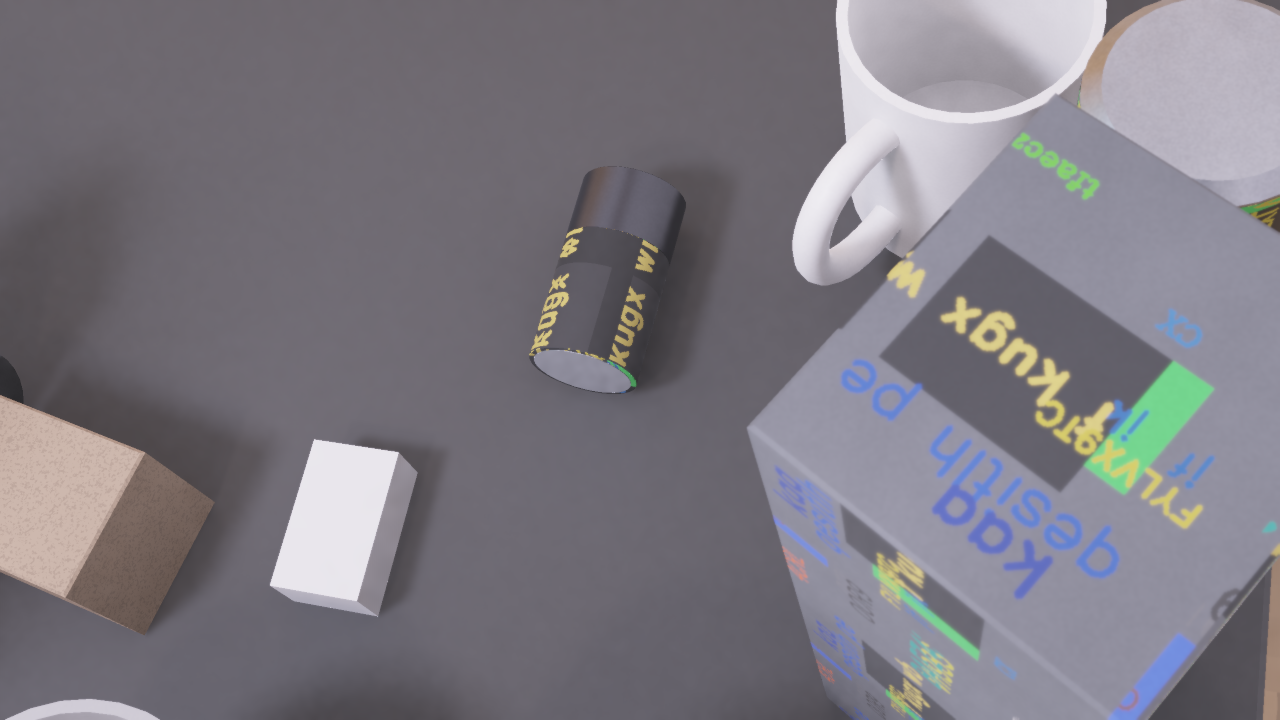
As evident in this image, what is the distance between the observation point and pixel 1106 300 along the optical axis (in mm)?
216

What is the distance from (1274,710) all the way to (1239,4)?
3.195ft

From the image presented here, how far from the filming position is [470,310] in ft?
1.564

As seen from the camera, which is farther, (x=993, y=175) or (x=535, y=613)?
(x=535, y=613)

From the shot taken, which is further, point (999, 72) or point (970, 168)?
point (999, 72)

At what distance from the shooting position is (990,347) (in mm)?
216

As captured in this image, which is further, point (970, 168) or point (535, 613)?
point (535, 613)

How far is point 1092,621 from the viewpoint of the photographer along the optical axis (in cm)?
19.9

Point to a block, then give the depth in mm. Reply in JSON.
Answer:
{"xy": [345, 527], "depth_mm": 435}

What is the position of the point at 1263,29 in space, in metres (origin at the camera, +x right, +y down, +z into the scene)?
(0.132, -0.070, 0.318)

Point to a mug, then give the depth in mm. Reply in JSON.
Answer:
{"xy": [923, 141], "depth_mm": 390}

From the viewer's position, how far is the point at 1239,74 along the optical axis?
31.4 centimetres

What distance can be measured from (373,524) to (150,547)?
0.067 m

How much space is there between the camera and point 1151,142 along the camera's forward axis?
312 millimetres

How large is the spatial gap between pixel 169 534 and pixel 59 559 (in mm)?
39

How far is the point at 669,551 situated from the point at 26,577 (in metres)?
0.179

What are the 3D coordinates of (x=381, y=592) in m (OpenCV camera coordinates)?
(-0.076, 0.068, 0.442)

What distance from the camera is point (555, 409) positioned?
0.458 meters

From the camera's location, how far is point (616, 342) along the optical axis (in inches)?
17.00
